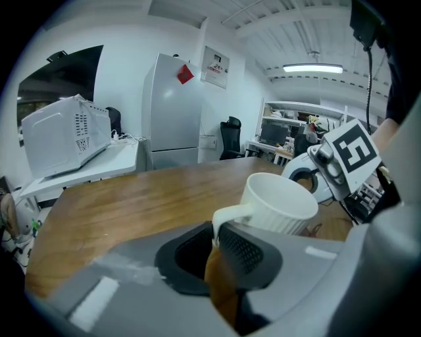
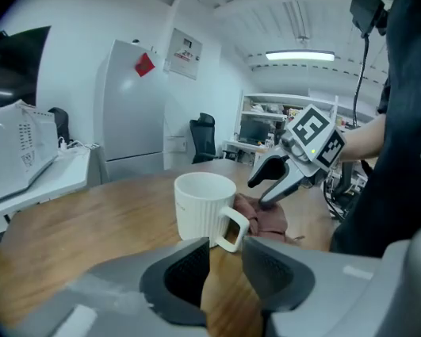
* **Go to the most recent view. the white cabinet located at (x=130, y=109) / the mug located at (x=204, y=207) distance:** 0.966 meters
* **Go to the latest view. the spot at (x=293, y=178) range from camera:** 0.179 meters
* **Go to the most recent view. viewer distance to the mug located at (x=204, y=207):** 0.149 meters
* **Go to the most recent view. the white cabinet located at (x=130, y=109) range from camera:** 0.758 meters
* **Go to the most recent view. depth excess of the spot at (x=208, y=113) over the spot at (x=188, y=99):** 0.371 meters
